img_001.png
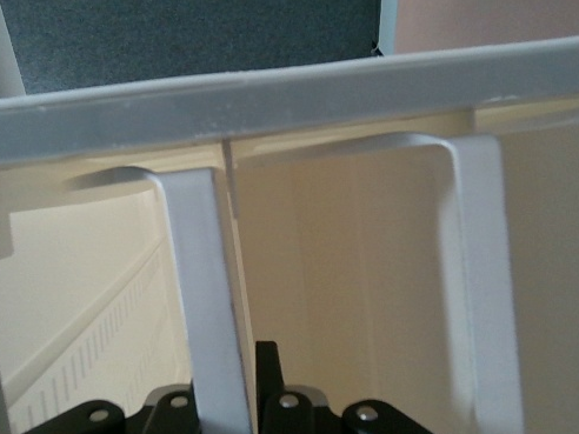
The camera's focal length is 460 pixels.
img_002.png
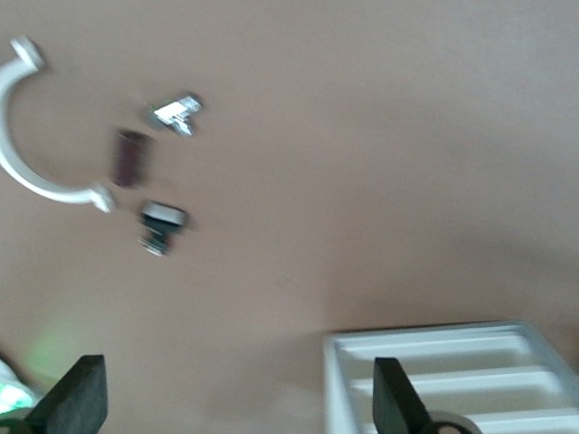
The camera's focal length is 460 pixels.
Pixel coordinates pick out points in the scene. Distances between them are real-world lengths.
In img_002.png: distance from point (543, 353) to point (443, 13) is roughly 44.9 cm
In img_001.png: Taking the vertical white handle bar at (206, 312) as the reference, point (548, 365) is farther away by 5.2 cm.
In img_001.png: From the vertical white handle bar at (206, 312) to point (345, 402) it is 16.7 cm.
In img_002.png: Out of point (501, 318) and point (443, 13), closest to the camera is point (443, 13).
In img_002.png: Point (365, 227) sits 58.6 cm from the camera.
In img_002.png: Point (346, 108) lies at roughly 51.7 cm from the camera.
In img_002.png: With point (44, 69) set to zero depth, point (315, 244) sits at 11.5 cm.
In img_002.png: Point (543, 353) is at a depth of 61.3 cm.
